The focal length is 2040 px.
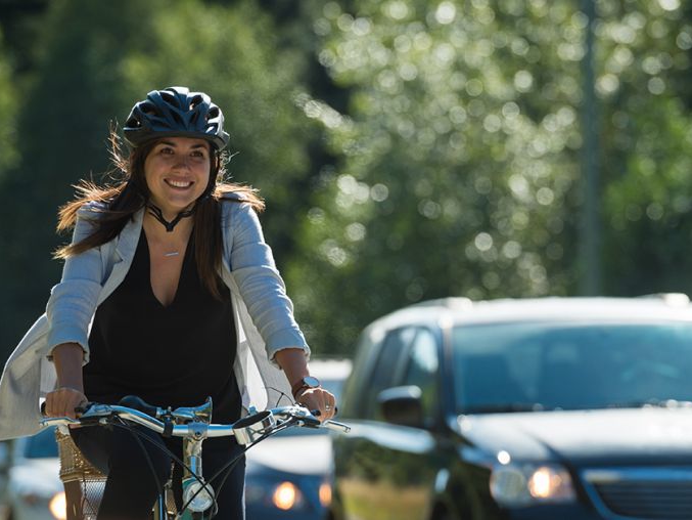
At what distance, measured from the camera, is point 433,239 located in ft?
110

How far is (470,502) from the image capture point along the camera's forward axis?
9.00 m

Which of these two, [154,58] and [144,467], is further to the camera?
[154,58]

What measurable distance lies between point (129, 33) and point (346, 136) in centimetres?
2873

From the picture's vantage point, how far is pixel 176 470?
5.38 m

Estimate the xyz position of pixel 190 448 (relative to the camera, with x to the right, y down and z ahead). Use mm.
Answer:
(-398, 483, 5234)

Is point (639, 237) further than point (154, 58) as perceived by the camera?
No

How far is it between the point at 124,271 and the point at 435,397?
14.6 ft

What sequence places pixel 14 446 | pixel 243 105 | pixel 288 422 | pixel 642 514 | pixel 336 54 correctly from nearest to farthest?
pixel 288 422 → pixel 642 514 → pixel 14 446 → pixel 336 54 → pixel 243 105

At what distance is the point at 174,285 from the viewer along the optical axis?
5713mm

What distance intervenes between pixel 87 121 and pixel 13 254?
5493mm

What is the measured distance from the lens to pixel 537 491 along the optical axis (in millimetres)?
8662

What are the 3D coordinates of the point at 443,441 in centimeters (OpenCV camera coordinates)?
(46, 86, 962)

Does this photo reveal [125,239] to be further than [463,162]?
No

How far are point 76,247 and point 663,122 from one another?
95.0 feet

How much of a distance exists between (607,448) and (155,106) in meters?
3.71

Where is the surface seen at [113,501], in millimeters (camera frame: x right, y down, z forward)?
(-603, 626, 5325)

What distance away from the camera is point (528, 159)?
34.4m

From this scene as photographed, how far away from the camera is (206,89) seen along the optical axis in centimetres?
5182

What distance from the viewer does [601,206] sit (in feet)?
99.8

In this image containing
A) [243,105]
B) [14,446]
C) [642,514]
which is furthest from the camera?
[243,105]

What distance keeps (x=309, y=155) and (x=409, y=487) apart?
163ft

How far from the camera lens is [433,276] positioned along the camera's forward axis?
33693 millimetres
